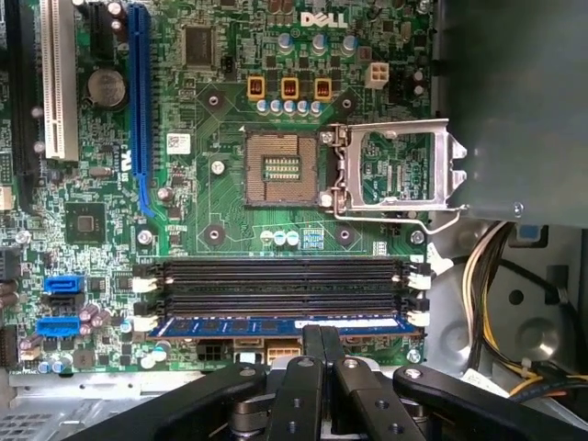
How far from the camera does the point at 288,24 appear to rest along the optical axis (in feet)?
0.661

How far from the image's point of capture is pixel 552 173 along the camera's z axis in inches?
5.11

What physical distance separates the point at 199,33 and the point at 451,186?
159mm

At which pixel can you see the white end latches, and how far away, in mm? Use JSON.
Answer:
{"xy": [420, 318], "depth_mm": 199}

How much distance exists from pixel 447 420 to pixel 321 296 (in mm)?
116

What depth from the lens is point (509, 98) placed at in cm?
15.4

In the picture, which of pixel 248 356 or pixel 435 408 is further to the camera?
pixel 248 356

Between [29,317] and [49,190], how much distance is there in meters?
0.073

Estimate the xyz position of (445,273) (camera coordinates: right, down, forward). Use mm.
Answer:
(94, 30, 226)

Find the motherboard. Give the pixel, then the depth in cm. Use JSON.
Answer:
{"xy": [231, 211], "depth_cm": 20.7}

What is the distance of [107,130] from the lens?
20.0 centimetres

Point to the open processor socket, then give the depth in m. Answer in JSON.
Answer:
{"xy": [277, 167], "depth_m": 0.206}

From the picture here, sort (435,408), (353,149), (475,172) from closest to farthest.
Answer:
(435,408) < (475,172) < (353,149)

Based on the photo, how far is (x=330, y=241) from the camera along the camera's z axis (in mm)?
212

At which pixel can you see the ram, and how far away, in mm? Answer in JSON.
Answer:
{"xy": [277, 325], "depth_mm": 190}

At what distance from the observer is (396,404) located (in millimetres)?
88

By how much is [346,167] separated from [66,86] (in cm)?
15.4

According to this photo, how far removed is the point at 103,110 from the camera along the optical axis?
20.0 centimetres

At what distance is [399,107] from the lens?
0.682 feet

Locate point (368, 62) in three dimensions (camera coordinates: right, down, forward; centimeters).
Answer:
(4.2, -9.2, 20.5)

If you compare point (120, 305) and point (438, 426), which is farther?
point (120, 305)
